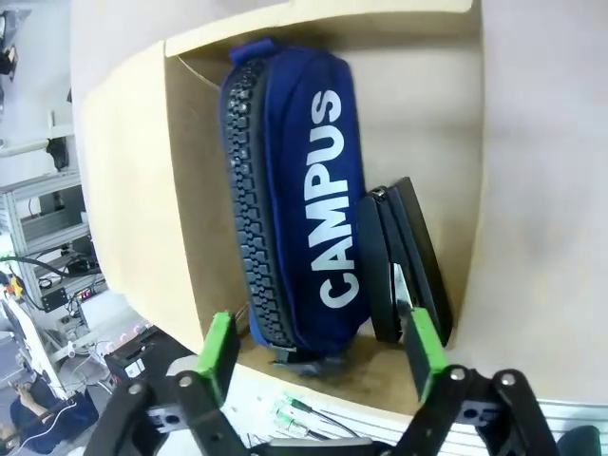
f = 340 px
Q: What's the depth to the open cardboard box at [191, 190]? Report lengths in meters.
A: Roughly 0.230 m from the viewpoint.
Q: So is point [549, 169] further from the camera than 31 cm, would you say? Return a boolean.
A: False
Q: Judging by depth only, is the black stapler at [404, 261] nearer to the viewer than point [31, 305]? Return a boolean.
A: True
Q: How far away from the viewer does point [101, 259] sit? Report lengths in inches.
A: 14.9 in.
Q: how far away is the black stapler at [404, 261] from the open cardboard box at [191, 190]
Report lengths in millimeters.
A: Around 151 mm.
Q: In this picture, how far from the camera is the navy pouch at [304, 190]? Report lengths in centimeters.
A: 19.7 cm.
